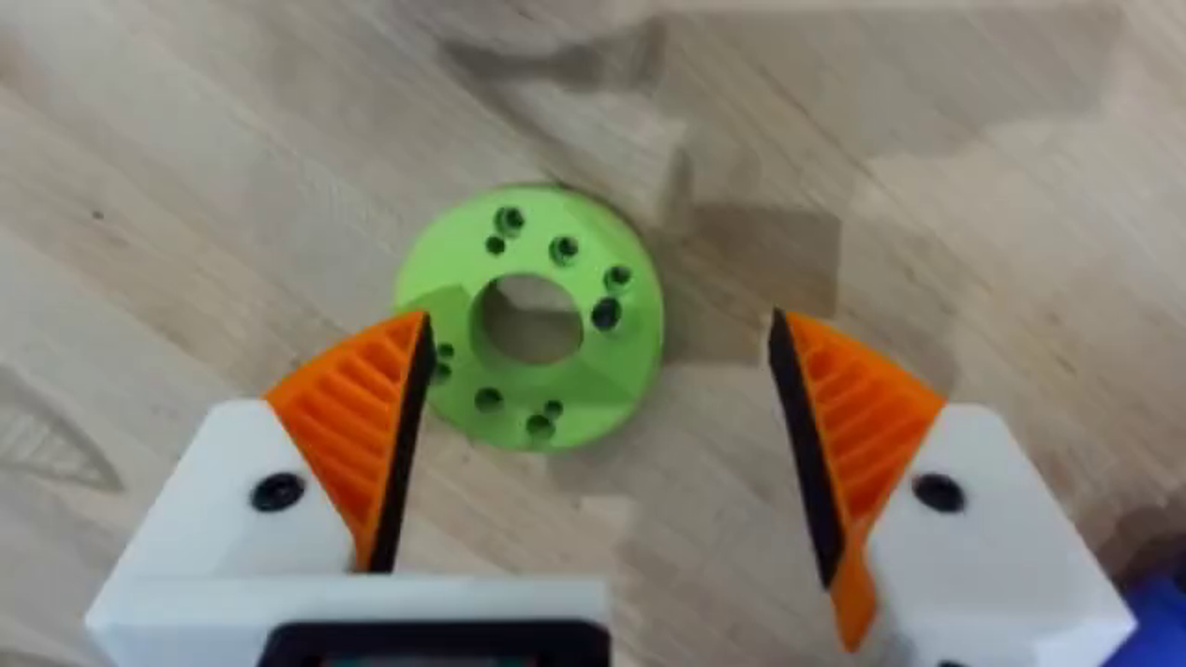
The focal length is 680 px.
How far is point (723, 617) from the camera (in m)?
0.268
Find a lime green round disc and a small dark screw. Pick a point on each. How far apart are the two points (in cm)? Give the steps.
Lime green round disc: at (542, 232), depth ≈ 21.1 cm
Small dark screw: at (278, 491), depth ≈ 14.6 cm
Gap in the image plane ≈ 8.2 cm
Depth gap = 21.1 − 14.6 = 6.5 cm
Total distance = √(gap in the image plane² + depth gap²) = √(8.2² + 6.5²) = 10.5 cm
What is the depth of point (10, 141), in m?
0.237
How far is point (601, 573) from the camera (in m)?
0.266
